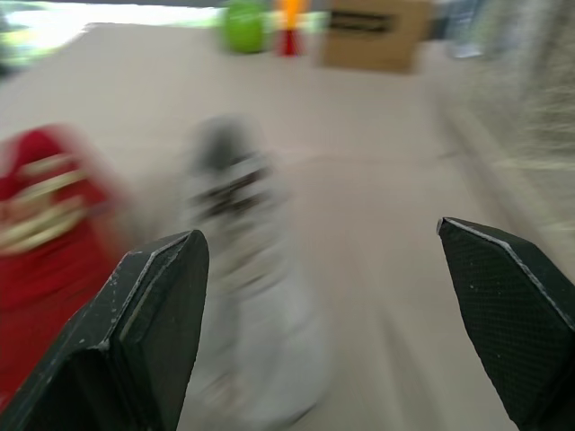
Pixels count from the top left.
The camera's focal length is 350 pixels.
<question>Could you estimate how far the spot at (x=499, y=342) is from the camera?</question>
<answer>Roughly 0.073 m.</answer>
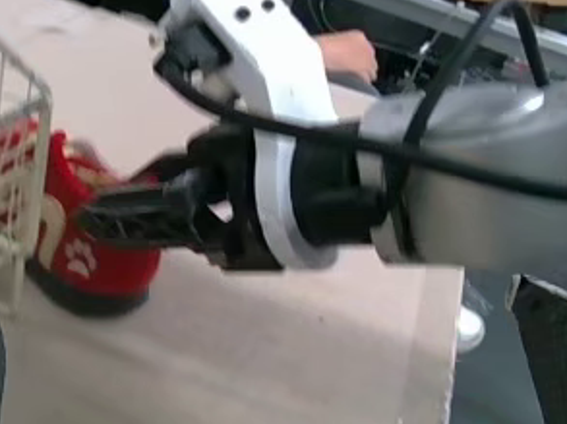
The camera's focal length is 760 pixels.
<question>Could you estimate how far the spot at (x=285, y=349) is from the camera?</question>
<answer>Roughly 0.367 m.</answer>
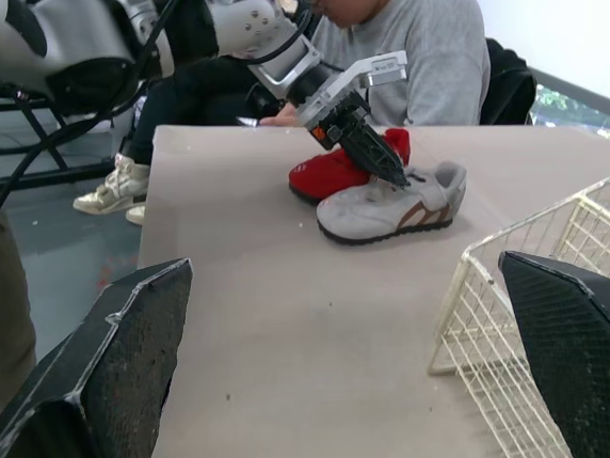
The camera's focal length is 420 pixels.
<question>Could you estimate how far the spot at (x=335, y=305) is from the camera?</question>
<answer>Roughly 0.337 m.</answer>
